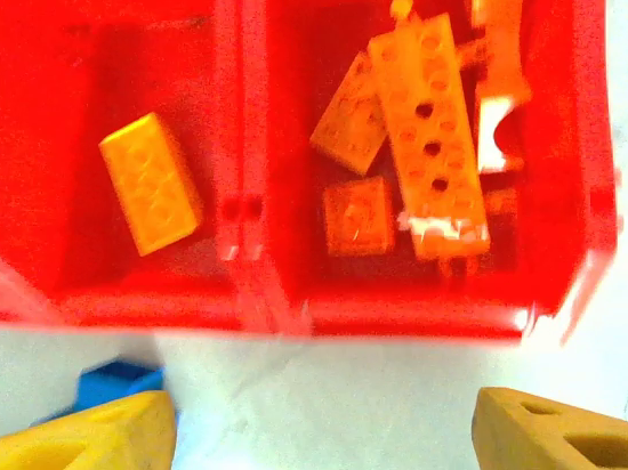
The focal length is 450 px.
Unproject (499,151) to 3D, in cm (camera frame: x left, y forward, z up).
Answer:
(-7.5, 18.2, 3.4)

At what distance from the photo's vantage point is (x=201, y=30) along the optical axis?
0.812 ft

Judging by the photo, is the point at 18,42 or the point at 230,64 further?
the point at 18,42

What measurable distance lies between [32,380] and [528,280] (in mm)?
288

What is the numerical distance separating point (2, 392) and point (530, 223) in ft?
1.047

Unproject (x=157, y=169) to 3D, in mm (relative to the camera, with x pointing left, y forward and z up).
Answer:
(80, 229, 33)

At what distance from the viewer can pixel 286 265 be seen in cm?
17.5

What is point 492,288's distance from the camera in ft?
0.625

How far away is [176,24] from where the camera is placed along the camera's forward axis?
25.0cm

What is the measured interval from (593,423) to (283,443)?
0.642 ft

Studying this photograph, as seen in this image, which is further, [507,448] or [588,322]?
[588,322]

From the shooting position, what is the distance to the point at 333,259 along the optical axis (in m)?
0.223

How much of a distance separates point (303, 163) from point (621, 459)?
15.8 centimetres

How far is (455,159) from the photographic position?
182 millimetres

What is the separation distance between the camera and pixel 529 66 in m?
0.173

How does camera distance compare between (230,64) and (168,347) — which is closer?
(230,64)

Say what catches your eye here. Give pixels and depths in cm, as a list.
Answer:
- yellow lego [152, 184]: 22.9 cm

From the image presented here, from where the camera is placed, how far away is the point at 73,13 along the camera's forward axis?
0.234 m
